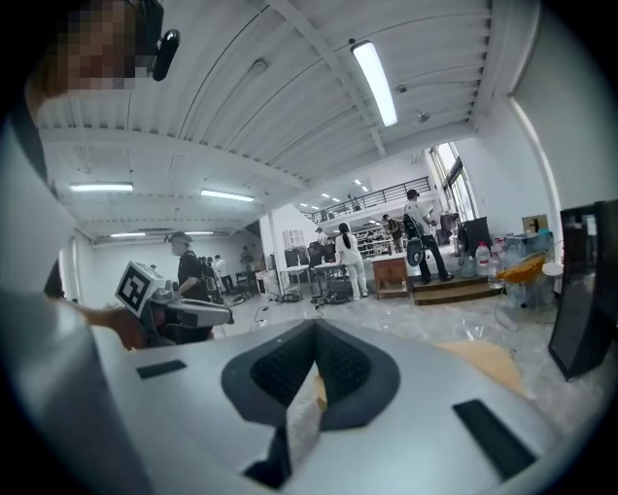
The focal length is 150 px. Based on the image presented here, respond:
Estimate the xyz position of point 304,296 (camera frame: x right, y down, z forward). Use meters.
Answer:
(-0.119, 1.284, 3.748)

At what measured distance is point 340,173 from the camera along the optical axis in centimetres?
298.1

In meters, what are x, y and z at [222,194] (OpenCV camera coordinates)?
(-1.738, -1.058, 2.589)

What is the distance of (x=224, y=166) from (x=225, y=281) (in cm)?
430.0

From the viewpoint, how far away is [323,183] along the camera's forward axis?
326.9 cm

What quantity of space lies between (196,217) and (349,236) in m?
4.69

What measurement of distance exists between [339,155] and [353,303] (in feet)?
9.58

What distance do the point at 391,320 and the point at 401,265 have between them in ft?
3.16

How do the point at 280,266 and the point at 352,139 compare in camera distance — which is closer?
the point at 352,139

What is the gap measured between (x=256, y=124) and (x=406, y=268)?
316.0cm

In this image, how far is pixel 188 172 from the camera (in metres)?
2.05

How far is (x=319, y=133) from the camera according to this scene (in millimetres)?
1943

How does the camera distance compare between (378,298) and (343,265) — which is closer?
(378,298)

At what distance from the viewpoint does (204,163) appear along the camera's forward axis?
78.88 inches

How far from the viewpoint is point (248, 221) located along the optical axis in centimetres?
515.8

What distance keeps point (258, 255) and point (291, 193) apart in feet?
10.28

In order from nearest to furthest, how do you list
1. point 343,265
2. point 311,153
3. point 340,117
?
point 340,117 < point 311,153 < point 343,265

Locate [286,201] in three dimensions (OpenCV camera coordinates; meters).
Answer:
(-0.643, -1.278, 3.964)

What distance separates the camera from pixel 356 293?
2829 millimetres

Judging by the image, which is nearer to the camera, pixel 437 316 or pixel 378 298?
pixel 437 316

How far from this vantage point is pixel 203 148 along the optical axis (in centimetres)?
162.8

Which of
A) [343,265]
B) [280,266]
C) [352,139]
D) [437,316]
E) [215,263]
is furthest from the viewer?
[215,263]

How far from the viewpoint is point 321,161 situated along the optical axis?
276.0 cm
